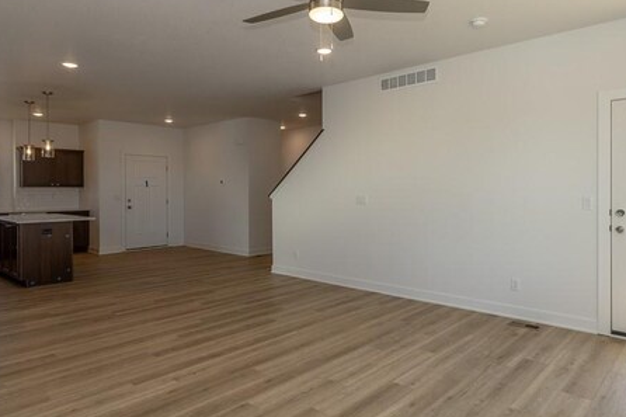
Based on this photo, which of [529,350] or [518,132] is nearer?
[529,350]

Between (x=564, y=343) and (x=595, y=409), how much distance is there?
1.17 m

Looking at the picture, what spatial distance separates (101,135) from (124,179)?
100cm

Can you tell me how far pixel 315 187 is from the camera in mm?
6460

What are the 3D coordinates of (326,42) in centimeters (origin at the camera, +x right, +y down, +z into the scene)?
(14, -167, 427)

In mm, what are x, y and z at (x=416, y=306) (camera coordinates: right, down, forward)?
(1194, 1121, 4889)

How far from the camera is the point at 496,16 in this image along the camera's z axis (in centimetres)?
356

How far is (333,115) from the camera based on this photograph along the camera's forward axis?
20.2 ft

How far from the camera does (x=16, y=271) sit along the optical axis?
6.44 meters

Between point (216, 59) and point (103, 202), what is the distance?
5559 millimetres

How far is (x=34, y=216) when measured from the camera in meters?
7.09

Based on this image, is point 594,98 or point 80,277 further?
point 80,277

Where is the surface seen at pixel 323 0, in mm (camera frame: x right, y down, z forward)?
(63, -1146, 2328)

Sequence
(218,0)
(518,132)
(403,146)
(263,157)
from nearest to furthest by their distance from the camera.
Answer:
(218,0) < (518,132) < (403,146) < (263,157)

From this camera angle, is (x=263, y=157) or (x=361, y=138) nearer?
(x=361, y=138)

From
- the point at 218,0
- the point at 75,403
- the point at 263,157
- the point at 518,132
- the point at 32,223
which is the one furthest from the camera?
the point at 263,157

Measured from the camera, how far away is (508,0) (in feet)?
10.7

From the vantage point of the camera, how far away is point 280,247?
702 centimetres

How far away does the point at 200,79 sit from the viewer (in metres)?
5.82

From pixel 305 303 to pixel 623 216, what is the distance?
337 cm

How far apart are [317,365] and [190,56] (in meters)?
3.54

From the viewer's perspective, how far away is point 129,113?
834 cm

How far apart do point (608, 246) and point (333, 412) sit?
2921 mm
